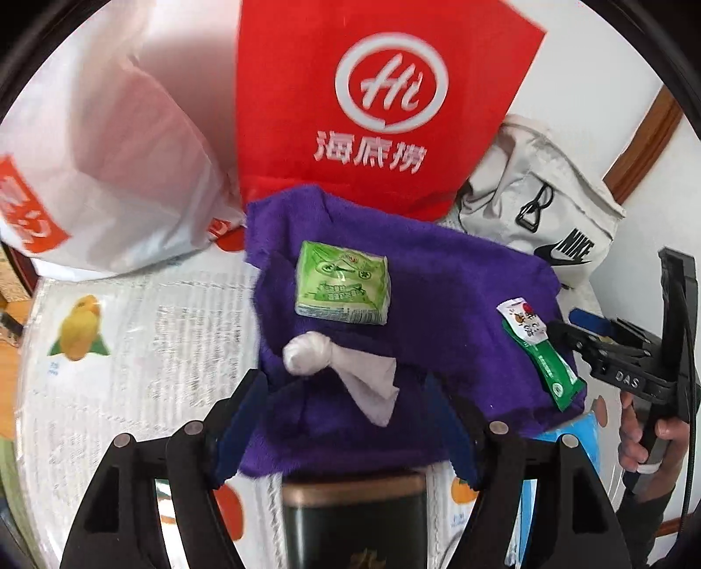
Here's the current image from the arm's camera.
Input: is the spot at (230, 198) nearer to camera compared to the spot at (515, 299)
Output: yep
Input: Report the point-to-point distance between the spot at (480, 107) and the spot at (204, 145). Give it in cm.
Output: 23
Input: Let me know the depth of the spot at (329, 468). Give it in cm.
Output: 13
Input: Depth comparison between the spot at (480, 107) and the spot at (485, 356): which is farther?
Output: spot at (485, 356)
Input: How far is the spot at (204, 145) from where the picture was taken? Give it in cm.
Output: 17
Input: Could you check if the spot at (154, 131) is closer to the camera than 5.4 centimetres?
Output: nope
Input: Could you work out the distance between the spot at (154, 131) and the spot at (329, 468)? Give it in cm.
Output: 24
Input: What distance is there between the spot at (485, 356) and the spot at (515, 299)? Give it in cm.
Output: 10
